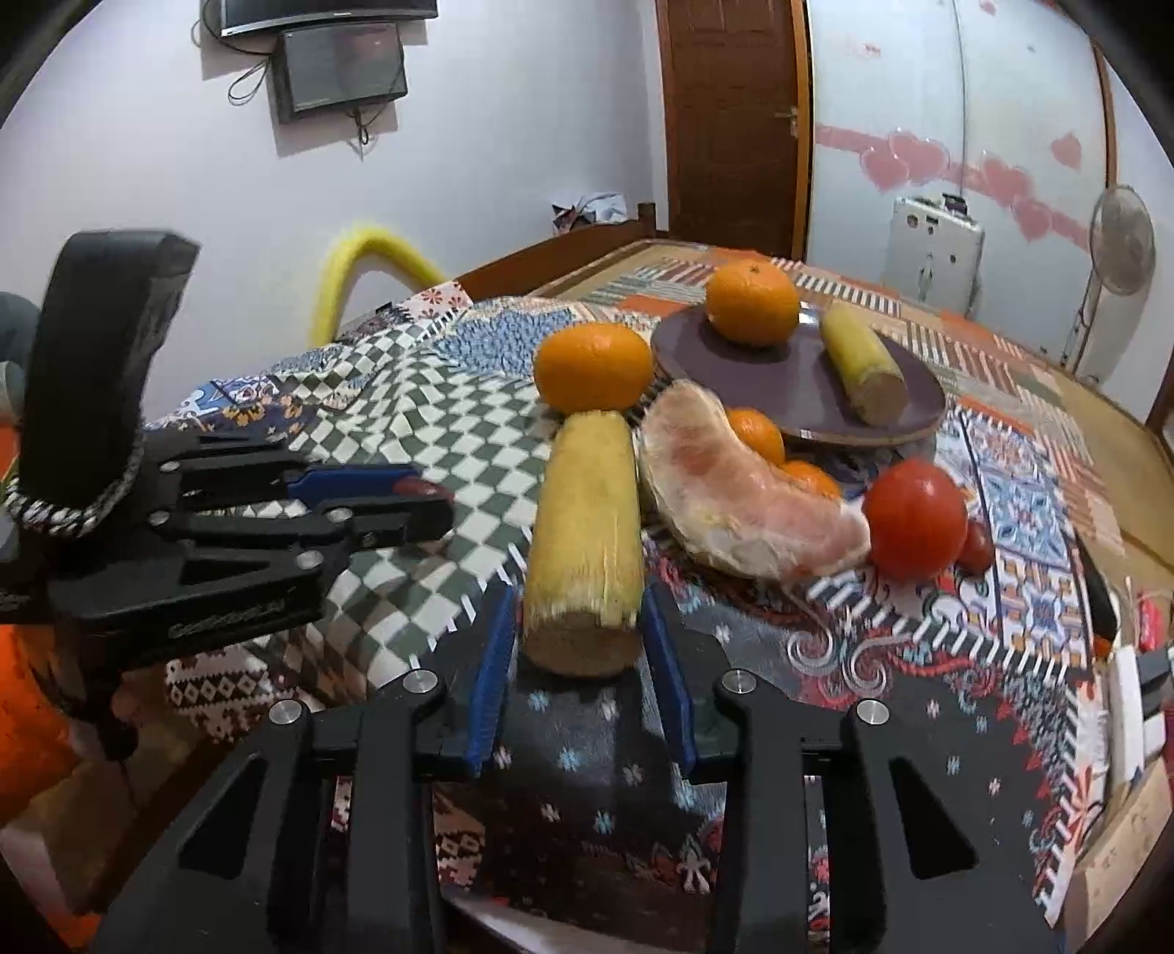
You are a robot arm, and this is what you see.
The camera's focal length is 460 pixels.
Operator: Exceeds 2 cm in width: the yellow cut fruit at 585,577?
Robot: yep
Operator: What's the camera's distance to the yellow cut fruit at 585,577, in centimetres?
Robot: I'd estimate 12.4 cm.
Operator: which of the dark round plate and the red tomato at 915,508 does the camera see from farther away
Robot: My answer is the dark round plate.
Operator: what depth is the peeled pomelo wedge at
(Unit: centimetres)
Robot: It's about 15.3 cm away.
